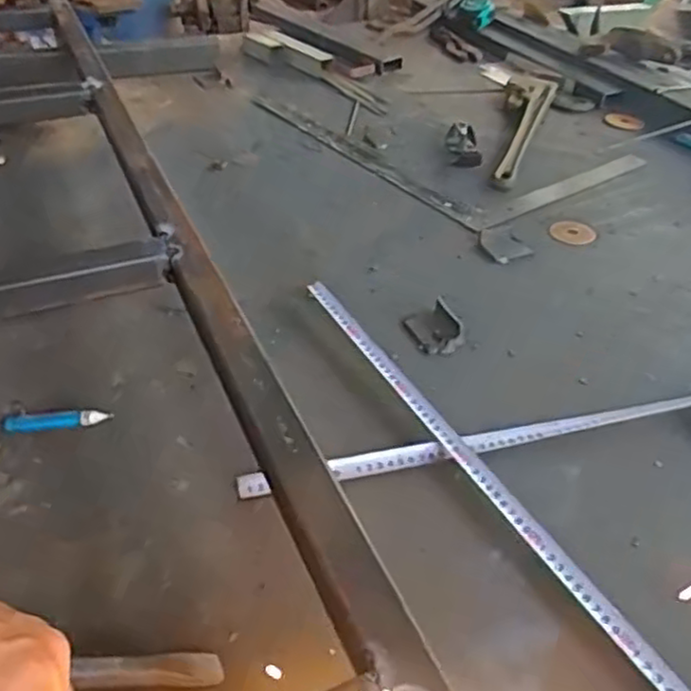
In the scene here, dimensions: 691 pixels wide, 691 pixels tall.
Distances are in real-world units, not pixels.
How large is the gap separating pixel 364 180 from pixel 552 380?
1.672 ft

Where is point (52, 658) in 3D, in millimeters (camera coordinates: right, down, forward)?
(-114, 122, 272)

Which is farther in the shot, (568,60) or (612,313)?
(568,60)

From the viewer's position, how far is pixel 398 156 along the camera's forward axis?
116.8 centimetres

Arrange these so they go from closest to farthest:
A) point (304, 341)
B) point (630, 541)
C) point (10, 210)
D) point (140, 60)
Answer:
point (630, 541), point (304, 341), point (10, 210), point (140, 60)

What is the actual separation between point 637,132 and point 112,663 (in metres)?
1.21

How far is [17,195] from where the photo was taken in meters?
1.08

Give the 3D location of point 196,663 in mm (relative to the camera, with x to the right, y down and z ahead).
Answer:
(-103, 219, 480)

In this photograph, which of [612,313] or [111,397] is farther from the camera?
[612,313]

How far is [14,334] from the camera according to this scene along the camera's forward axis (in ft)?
2.46

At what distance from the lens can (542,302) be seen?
0.85 meters

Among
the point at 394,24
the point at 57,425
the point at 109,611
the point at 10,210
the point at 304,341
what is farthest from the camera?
the point at 394,24

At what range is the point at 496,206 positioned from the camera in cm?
103.6

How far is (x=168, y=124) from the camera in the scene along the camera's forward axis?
48.53 inches

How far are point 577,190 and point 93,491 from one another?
0.82 m

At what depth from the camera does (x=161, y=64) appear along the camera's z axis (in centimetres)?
142.6

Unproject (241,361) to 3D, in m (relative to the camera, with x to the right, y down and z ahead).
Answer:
(-0.088, 0.013, 0.593)

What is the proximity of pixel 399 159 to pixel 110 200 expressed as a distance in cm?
47.1

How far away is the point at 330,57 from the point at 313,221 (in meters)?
0.63

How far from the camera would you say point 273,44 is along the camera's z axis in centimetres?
152.2

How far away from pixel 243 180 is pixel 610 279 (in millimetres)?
581

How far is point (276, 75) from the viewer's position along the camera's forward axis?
4.797 ft

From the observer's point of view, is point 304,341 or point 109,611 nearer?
point 109,611
